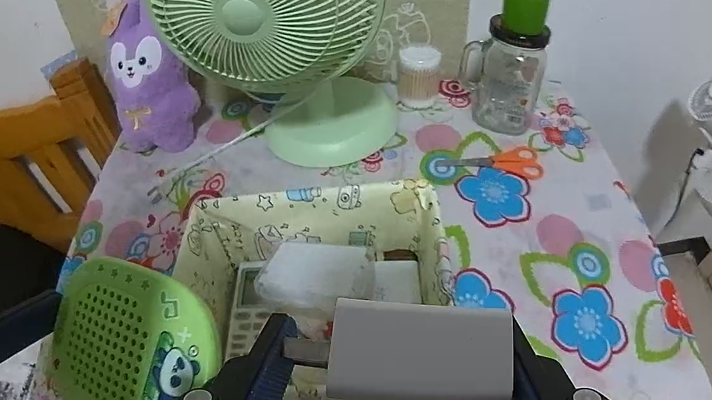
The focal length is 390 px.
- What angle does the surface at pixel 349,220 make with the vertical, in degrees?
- approximately 6°
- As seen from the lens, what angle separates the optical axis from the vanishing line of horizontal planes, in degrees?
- approximately 49°
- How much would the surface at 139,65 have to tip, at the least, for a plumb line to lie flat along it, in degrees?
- approximately 30°
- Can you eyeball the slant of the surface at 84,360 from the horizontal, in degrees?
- approximately 16°
